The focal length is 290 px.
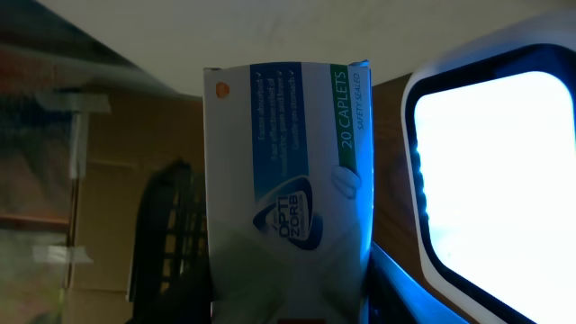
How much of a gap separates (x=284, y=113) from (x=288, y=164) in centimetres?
1.4

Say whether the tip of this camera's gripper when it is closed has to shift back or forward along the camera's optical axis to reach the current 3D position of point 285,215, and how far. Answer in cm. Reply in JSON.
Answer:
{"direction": "back", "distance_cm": 1.8}

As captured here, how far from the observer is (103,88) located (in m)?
0.819

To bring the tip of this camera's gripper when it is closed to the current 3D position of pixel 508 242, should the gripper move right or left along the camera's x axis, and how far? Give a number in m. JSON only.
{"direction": "right", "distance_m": 0.067}

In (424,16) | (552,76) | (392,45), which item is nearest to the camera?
(552,76)

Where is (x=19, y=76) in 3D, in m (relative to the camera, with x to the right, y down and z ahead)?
(-0.721, -0.227, 0.785)

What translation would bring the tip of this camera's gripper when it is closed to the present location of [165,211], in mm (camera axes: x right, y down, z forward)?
(-173, 38, 325)

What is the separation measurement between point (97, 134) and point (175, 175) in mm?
506

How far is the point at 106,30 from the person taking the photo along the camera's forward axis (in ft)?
1.040

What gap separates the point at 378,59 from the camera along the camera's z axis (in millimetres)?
267

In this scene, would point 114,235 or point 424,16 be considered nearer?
point 424,16

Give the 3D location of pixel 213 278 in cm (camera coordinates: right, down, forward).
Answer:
(-1.9, 3.2, 7.8)

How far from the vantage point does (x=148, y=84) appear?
0.837 metres

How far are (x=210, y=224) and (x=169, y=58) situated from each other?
401mm

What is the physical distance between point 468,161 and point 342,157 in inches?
1.96

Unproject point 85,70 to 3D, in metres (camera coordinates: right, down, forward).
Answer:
(-0.560, -0.252, 0.809)

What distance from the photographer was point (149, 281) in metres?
0.406

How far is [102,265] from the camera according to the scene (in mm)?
861

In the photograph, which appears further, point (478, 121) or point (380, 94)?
point (380, 94)

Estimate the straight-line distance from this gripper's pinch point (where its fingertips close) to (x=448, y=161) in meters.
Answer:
0.070

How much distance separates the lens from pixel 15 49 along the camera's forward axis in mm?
777

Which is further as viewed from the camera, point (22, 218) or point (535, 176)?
point (22, 218)

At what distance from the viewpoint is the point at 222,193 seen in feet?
0.254

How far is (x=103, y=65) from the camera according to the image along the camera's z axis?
814mm

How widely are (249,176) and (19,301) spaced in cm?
115.1

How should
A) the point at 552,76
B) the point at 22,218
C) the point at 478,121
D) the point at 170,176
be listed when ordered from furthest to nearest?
the point at 22,218 > the point at 170,176 > the point at 478,121 > the point at 552,76

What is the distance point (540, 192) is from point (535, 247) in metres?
0.016
